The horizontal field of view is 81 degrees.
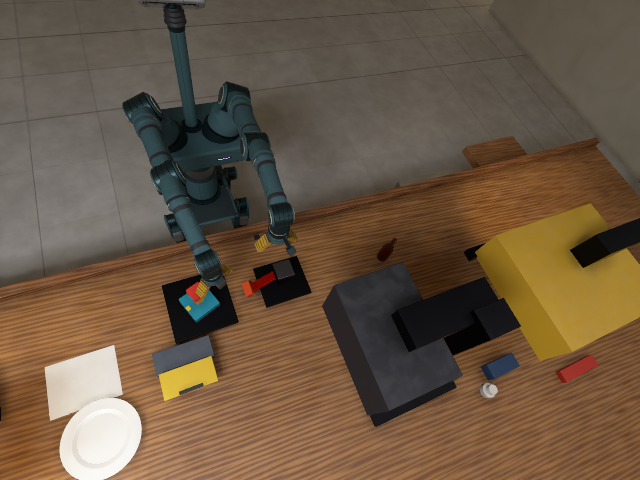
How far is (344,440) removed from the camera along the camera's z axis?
135.4 cm

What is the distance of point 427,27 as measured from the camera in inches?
162.12

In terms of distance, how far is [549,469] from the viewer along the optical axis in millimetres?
1435

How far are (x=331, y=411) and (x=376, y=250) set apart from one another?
72.2 cm

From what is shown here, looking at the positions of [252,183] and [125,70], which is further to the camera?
[125,70]

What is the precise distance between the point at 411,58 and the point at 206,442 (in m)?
3.803

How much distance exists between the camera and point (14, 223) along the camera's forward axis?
2.290 meters

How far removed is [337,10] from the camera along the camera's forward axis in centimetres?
395.9

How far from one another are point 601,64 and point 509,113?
0.935m

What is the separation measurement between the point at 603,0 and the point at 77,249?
477.2 centimetres

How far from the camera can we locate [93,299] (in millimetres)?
1424

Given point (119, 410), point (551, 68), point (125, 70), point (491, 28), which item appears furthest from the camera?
point (491, 28)

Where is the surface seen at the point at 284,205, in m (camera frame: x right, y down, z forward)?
(-0.106, -0.103, 1.126)

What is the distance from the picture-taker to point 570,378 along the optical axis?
1594 mm

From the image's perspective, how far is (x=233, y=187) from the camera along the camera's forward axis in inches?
106.15

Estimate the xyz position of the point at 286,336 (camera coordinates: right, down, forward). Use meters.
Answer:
(-0.133, 0.383, 1.490)

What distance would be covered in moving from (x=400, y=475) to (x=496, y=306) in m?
0.785

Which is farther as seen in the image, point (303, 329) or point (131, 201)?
point (131, 201)

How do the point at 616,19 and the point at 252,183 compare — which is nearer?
the point at 252,183

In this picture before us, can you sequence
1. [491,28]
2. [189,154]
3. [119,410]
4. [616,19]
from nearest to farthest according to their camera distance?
1. [119,410]
2. [189,154]
3. [616,19]
4. [491,28]

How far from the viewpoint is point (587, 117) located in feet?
12.492

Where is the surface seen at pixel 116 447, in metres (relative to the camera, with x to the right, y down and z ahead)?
(-0.660, 0.673, 1.219)

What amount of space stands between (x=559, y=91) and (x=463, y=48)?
111.3 centimetres
